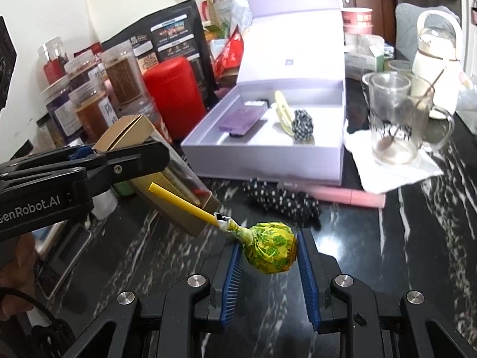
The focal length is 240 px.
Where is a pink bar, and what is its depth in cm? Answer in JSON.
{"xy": [347, 196], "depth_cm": 25.7}
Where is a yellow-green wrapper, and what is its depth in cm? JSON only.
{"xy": [272, 247], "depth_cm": 10.6}
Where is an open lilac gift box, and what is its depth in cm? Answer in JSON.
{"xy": [275, 136], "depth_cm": 39.0}
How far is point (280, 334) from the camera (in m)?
0.169
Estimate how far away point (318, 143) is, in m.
0.356
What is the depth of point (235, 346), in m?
0.165
